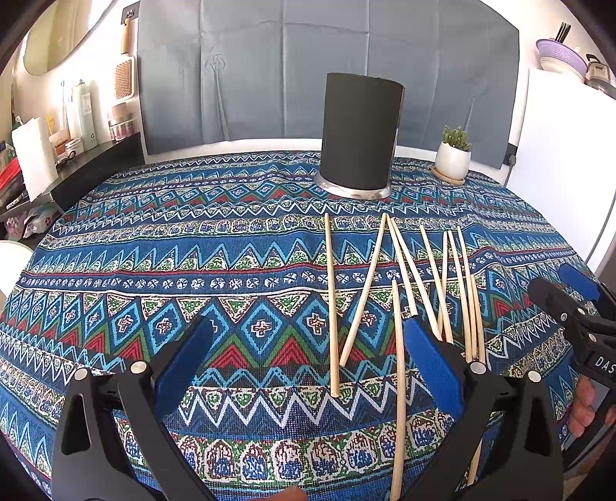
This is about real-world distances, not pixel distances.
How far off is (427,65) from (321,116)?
0.342 metres

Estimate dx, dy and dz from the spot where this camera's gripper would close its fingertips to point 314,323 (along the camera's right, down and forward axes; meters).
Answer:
(0.005, 0.014, 0.026)

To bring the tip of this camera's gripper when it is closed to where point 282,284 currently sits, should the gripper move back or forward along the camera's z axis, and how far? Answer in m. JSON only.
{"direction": "forward", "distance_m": 0.052}

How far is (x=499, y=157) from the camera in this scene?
1.974 ft

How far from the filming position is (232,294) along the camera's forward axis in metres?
0.172

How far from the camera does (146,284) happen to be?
0.557 feet

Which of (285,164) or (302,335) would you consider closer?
(302,335)

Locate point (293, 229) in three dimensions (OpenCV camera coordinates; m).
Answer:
(-0.014, -0.023, 0.238)

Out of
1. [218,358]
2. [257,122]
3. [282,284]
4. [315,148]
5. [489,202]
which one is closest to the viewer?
[218,358]

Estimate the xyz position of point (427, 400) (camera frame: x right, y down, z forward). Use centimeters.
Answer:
(7.4, 9.1, 11.0)

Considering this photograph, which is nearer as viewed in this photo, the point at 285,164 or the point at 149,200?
the point at 149,200

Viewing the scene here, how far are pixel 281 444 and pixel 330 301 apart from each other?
105 millimetres

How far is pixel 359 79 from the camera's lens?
0.218 meters

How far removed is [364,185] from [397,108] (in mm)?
116

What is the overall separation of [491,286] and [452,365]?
0.170 meters

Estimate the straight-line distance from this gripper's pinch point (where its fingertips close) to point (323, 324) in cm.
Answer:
3.3

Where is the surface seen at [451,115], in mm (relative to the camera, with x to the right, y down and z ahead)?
(425, -401, 518)

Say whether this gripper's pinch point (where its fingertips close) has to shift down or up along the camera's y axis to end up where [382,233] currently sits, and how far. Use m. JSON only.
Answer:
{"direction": "up", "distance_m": 0.054}

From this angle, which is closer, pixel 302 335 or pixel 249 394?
pixel 249 394

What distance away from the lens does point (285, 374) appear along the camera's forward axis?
0.126 m

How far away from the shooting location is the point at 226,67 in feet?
1.340

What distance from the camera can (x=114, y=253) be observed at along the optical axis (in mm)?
196

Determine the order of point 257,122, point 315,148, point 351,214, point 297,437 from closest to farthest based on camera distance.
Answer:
point 297,437 → point 351,214 → point 257,122 → point 315,148

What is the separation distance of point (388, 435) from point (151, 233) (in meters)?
0.282

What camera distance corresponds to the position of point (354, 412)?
0.109m

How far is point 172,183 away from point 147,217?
0.363ft

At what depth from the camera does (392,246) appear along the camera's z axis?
23.0 cm
